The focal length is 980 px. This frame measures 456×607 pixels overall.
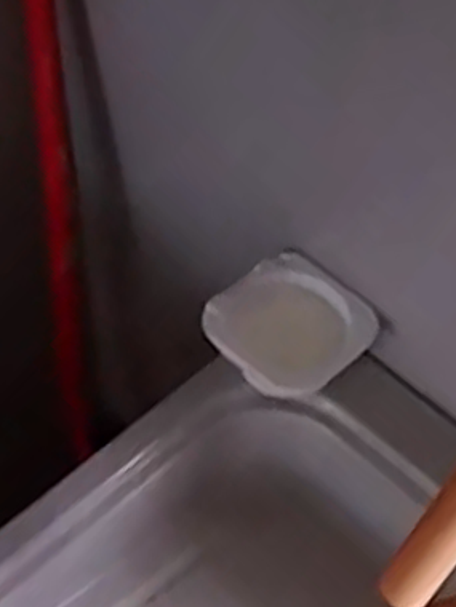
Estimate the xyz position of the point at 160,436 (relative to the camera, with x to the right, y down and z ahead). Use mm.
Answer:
(-46, 92, 668)

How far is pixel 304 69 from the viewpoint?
2.253ft

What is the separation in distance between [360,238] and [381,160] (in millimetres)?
63

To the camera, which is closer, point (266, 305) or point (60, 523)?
point (60, 523)

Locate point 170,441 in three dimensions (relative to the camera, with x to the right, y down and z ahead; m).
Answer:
(-0.040, 0.095, 0.670)

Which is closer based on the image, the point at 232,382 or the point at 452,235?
the point at 232,382

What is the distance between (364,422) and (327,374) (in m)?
0.08

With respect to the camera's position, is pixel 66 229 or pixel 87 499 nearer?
pixel 87 499

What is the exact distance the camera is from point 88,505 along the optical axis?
63.0 centimetres

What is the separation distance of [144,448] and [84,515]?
6.5cm

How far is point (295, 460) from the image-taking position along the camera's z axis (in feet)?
2.30

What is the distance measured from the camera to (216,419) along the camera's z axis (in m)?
0.68

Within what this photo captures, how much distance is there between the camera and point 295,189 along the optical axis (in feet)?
2.41

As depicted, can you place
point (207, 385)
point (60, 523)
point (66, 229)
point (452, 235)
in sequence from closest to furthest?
point (60, 523) → point (207, 385) → point (452, 235) → point (66, 229)

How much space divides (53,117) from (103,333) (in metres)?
0.20

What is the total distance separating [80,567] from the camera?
637 millimetres

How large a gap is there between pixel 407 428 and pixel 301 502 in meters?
0.10

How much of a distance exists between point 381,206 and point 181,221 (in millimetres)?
160

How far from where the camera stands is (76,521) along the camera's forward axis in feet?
2.05

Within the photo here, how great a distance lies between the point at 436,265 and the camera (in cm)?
76.5

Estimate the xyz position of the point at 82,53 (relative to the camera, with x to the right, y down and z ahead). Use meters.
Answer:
(-0.113, -0.193, 0.766)

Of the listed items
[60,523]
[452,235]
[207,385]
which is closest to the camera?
[60,523]

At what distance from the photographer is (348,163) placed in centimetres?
72.4
